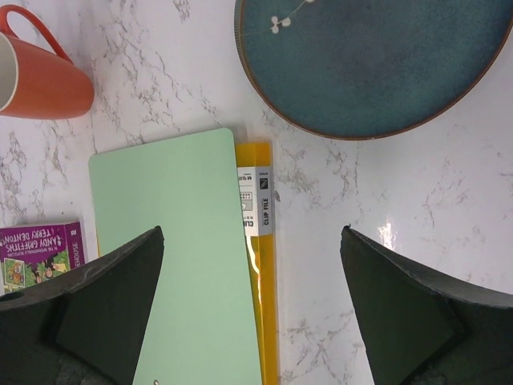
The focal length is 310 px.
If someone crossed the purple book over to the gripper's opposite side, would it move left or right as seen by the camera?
right
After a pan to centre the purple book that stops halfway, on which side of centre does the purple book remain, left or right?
left
